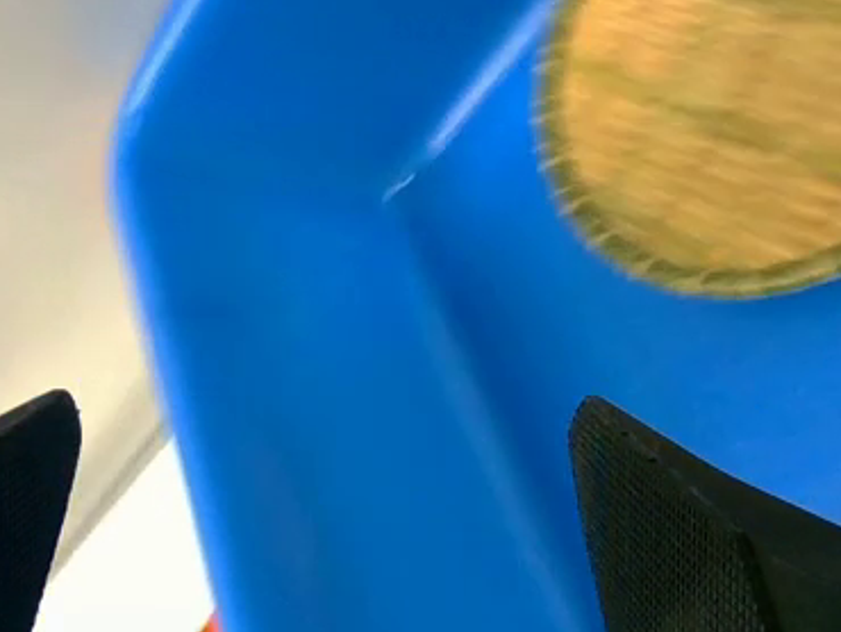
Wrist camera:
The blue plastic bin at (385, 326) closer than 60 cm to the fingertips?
yes
